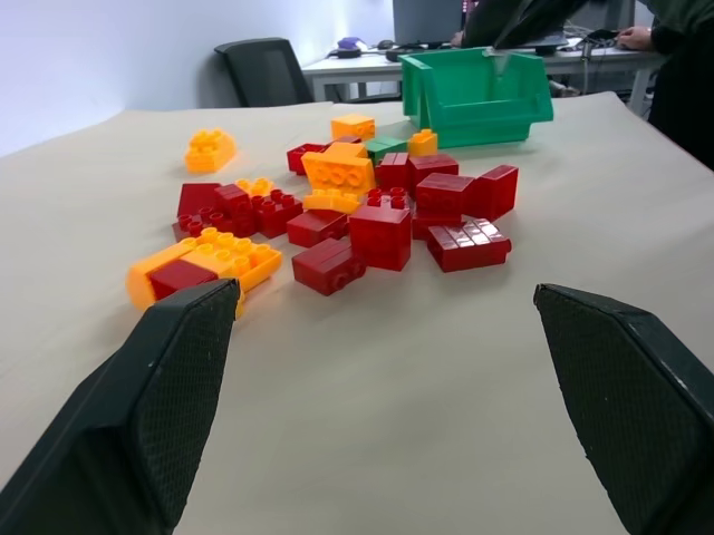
**Tell me whether the spot at 78,422 is closer to the camera than the spot at 198,155.
A: No
B: Yes**
B

**Is the camera more than 4 cm away from the spot at 175,398?
A: Yes
B: No**
A

**Compute the depth of the spot at 90,333 in camera coordinates.
A: 43.4 cm
B: 7.6 cm
C: 24.3 cm
D: 13.6 cm**
C

**Find the depth of the spot at 288,254.
A: 18.6 cm
B: 29.1 cm
C: 71.3 cm
D: 45.6 cm**
B

**Between the spot at 665,405 and the spot at 198,155, what's the distance?
A: 23.8 cm
B: 5.9 cm
C: 11.9 cm
D: 47.7 cm**
D

